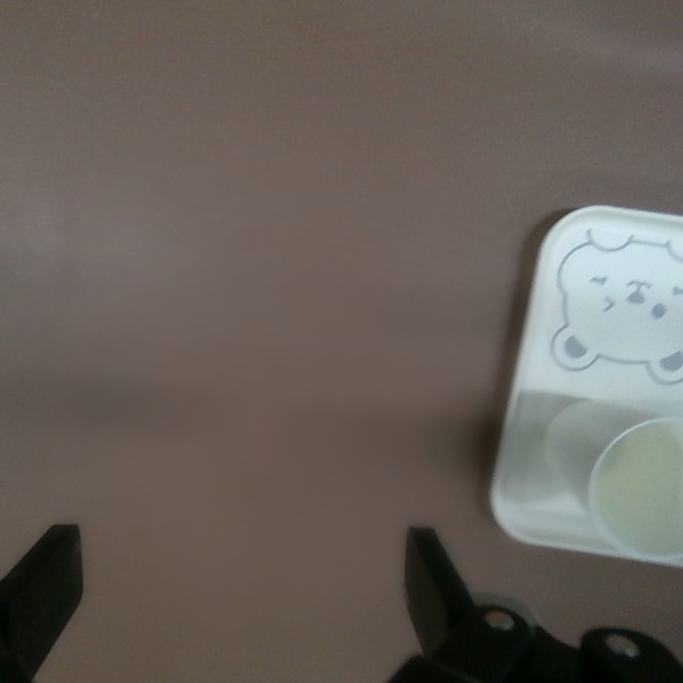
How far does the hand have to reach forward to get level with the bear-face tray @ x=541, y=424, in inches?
7.8 inches

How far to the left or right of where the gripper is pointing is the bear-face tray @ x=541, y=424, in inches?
Right 7.2 inches

